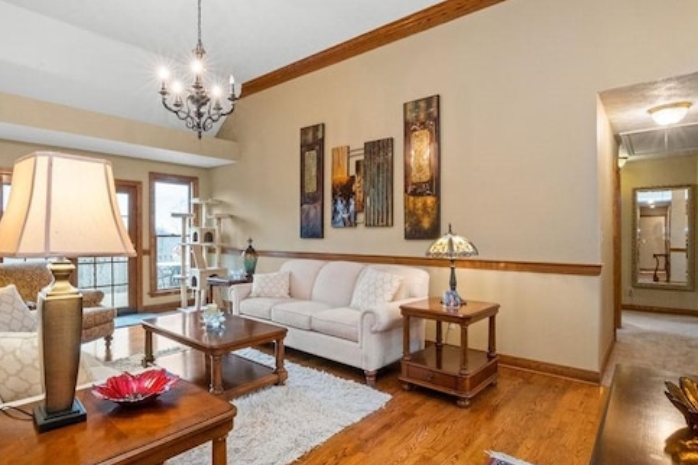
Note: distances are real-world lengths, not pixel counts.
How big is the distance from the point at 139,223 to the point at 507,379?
17.6ft

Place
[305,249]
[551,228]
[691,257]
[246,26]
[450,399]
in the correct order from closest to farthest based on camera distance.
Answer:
[450,399]
[551,228]
[246,26]
[305,249]
[691,257]

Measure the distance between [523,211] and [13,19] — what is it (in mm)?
5129

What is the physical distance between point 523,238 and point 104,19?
460 centimetres

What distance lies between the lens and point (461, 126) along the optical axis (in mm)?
3927

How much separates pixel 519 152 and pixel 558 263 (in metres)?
1.01

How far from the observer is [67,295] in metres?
1.17

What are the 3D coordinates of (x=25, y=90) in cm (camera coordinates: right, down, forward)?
(-354, -155, 406)

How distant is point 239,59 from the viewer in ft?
16.4

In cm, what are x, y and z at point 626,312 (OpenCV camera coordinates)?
(430, 126, 658)

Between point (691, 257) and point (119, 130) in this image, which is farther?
point (691, 257)

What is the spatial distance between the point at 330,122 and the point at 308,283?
2.04 m

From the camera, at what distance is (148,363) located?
3331mm

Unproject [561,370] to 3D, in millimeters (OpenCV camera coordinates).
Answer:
(1748, 1148, 3446)

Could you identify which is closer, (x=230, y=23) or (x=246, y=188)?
(x=230, y=23)

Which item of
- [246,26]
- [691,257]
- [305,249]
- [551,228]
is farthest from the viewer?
[691,257]

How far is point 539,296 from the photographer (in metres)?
3.56

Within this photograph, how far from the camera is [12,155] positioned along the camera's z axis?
182 inches

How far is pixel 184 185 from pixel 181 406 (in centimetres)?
588

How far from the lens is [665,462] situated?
37.1 inches

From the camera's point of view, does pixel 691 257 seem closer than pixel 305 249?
No

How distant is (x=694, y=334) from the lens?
5.10m

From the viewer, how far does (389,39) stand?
14.4ft
